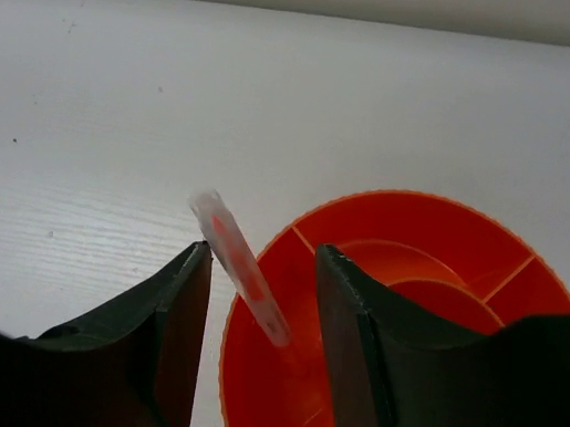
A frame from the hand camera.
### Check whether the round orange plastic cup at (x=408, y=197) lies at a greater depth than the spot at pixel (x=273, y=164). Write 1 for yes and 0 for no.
0

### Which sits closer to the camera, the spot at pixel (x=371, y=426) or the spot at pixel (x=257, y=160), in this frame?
The spot at pixel (x=371, y=426)

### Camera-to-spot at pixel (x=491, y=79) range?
Around 0.333 m

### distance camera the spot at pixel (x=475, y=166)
Around 0.309 m

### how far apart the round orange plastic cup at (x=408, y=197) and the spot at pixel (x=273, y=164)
Around 0.127 m

